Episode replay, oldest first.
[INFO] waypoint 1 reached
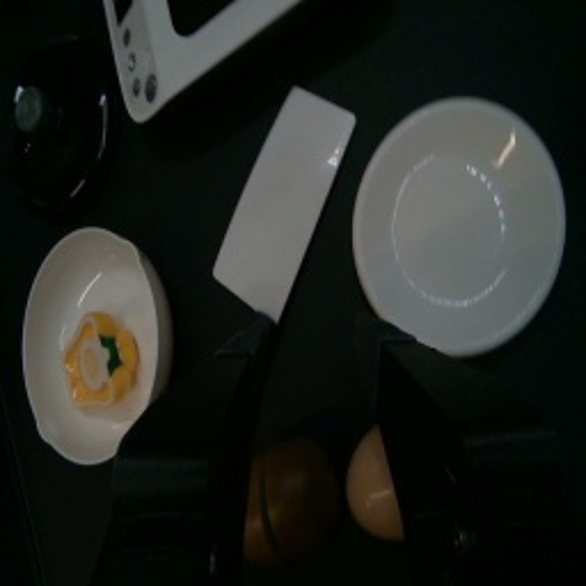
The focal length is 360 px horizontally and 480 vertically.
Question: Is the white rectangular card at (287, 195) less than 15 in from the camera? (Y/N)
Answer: Y

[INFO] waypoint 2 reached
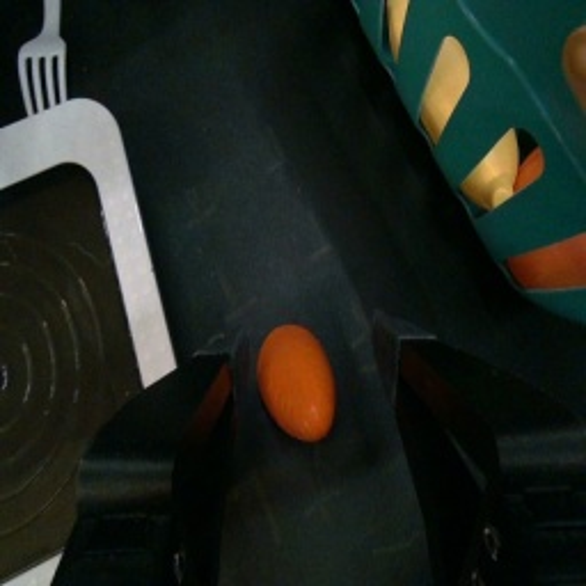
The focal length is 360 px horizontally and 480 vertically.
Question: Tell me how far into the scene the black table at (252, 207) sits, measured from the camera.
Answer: The black table at (252, 207) has a depth from the camera of 7.0 in.

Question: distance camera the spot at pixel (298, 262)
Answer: The range from the camera to the spot at pixel (298, 262) is 6.9 in.

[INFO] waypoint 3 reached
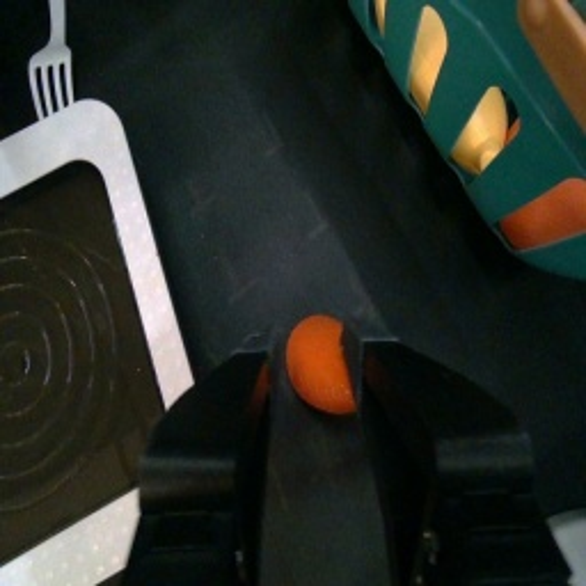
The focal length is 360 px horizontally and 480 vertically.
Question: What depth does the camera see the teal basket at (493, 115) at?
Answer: The depth of the teal basket at (493, 115) is 6.0 in.

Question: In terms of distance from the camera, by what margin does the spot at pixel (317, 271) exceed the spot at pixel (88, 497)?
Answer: Along the depth axis, the spot at pixel (317, 271) lies beyond the spot at pixel (88, 497) by 1.4 in.

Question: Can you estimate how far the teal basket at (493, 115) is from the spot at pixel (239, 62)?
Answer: From the spot at pixel (239, 62) to the teal basket at (493, 115) it is 5.1 in.

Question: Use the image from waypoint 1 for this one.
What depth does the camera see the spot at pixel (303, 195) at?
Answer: The distance from the camera to the spot at pixel (303, 195) is 9.3 in.

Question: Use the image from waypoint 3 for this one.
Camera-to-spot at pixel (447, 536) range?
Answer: The scene depth at the spot at pixel (447, 536) is 2.7 in.

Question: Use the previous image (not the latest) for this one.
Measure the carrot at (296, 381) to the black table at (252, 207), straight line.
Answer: The distance of the carrot at (296, 381) from the black table at (252, 207) is about 2.8 in.

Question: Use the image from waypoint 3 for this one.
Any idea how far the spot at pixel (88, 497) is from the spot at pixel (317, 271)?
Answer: The distance separating the spot at pixel (88, 497) and the spot at pixel (317, 271) is roughly 4.9 in.

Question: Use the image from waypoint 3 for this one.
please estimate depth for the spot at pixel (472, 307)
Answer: The camera sees the spot at pixel (472, 307) at a depth of 7.0 in.

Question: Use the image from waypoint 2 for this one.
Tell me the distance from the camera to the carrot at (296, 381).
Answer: The carrot at (296, 381) is at a depth of 5.7 in.

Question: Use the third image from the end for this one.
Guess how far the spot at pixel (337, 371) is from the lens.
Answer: From where the picture was taken, the spot at pixel (337, 371) is about 8.7 in away.

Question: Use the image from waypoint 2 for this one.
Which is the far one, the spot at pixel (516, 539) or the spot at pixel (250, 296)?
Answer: Out of the spot at pixel (516, 539) and the spot at pixel (250, 296), the one further from the camera is the spot at pixel (250, 296).

